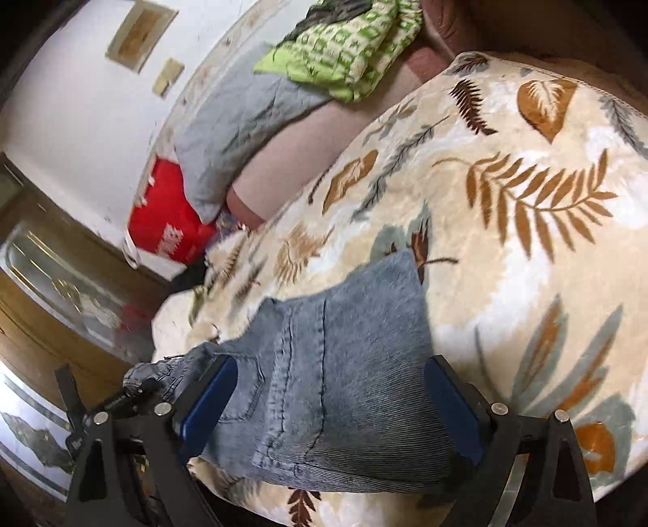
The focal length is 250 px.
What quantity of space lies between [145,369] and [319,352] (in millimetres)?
288

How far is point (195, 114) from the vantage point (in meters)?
0.681

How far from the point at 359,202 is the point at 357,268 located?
0.136 metres

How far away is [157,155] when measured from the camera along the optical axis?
788 millimetres

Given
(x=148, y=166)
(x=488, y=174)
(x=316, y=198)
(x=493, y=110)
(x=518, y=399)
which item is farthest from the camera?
(x=148, y=166)

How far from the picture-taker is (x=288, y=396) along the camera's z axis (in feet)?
0.757

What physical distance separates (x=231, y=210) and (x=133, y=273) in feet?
3.040

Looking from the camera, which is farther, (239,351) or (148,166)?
(148,166)

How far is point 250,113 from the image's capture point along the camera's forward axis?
52.5cm

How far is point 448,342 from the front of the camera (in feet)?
0.506

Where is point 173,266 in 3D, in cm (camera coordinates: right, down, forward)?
(-93.3, -11.7, 130.6)

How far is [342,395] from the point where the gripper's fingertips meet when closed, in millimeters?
79

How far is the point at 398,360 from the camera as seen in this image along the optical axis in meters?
0.168

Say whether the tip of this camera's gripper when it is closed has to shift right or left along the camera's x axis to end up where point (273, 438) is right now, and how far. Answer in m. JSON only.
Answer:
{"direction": "left", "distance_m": 0.054}

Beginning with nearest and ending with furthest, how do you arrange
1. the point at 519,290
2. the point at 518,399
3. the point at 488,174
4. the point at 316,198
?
the point at 518,399 → the point at 519,290 → the point at 488,174 → the point at 316,198

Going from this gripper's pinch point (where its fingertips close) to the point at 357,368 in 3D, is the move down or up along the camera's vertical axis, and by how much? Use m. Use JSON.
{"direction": "down", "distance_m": 0.030}

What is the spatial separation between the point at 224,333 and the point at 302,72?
626 mm

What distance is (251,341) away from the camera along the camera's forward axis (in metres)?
0.351

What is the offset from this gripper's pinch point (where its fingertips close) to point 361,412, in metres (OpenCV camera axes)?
(0.024, 0.057, 0.036)

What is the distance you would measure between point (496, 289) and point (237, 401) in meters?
0.320

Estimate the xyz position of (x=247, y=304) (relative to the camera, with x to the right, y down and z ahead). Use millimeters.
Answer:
(-157, 38, 469)

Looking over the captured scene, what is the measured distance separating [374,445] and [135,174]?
1.358m

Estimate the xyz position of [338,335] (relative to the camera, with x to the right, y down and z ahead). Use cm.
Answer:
(1.0, 4.5, 22.1)

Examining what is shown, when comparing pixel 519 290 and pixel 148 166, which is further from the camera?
pixel 148 166

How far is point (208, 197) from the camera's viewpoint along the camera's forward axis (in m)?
0.720

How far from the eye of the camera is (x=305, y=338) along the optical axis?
0.816ft

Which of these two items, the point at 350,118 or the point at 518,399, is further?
the point at 350,118
